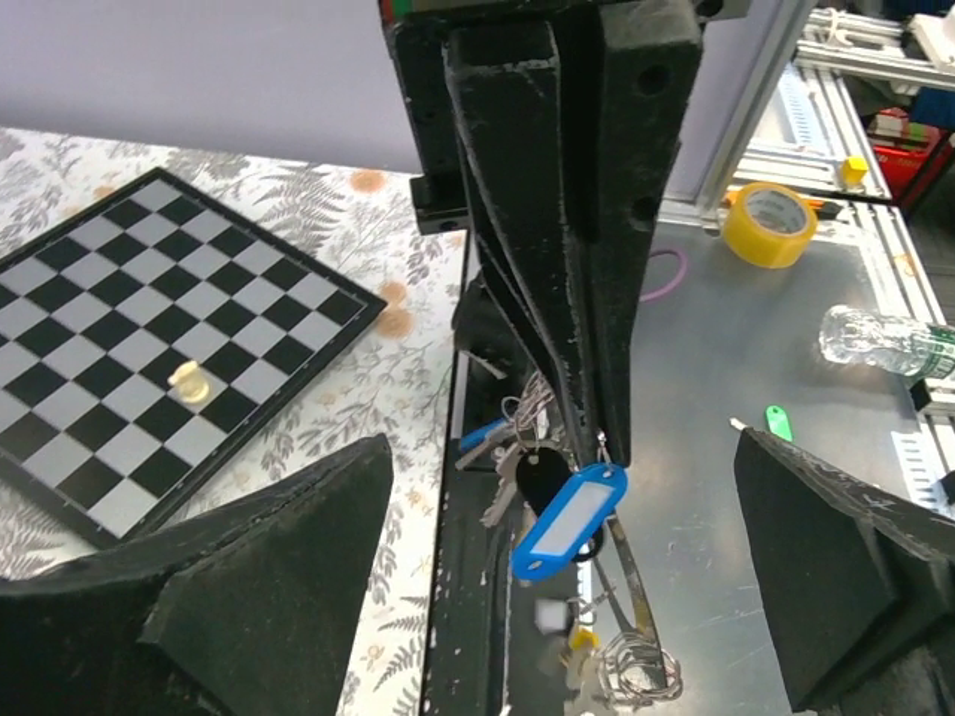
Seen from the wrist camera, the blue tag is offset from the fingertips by 0.7 cm right.
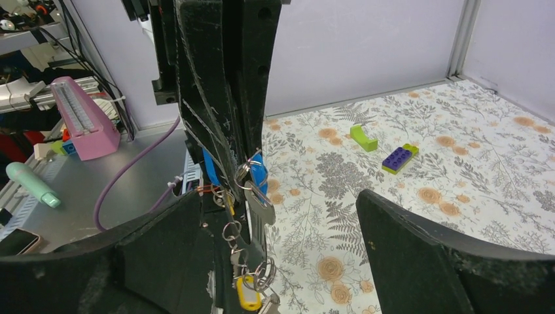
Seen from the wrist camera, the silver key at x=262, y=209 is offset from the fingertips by 0.9 cm left.
